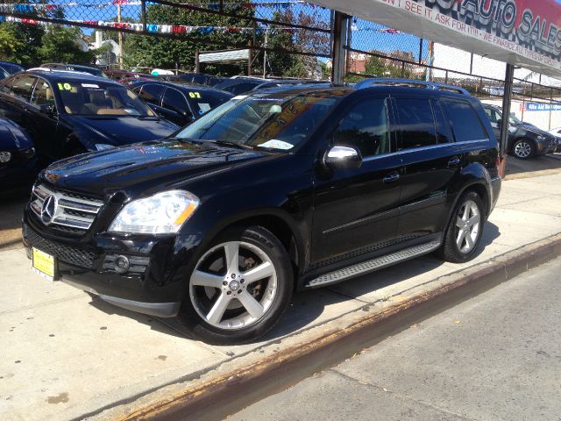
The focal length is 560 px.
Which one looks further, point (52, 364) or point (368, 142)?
point (368, 142)

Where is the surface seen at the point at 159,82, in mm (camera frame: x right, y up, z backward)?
(-2552, 2719, -11750)

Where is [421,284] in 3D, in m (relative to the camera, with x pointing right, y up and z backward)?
(1.31, -0.69, -5.16)

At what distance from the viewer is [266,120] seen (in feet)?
15.1

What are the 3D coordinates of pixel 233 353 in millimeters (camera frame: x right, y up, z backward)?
(-304, -930, -3604)

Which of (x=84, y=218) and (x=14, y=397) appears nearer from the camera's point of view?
(x=14, y=397)

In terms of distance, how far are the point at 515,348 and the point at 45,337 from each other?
3.43 metres

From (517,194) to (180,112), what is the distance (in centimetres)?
685

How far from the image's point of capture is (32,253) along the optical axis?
3.80m

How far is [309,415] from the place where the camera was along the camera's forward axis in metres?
3.25

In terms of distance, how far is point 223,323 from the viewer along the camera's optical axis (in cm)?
369

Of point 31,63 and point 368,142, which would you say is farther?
point 31,63

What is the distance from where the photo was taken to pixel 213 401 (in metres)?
3.13

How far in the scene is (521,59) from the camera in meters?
12.5

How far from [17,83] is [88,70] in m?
10.2

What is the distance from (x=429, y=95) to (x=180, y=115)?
21.1 ft

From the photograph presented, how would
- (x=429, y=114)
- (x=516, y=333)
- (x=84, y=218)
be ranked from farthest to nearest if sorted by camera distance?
1. (x=429, y=114)
2. (x=516, y=333)
3. (x=84, y=218)

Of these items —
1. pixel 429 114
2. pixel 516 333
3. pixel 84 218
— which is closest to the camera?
pixel 84 218

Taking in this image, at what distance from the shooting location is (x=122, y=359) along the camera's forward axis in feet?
11.3

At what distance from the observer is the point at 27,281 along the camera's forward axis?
464 cm

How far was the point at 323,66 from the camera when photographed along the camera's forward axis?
32.3m

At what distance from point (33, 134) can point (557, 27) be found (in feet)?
42.1

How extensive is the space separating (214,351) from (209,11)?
237 inches
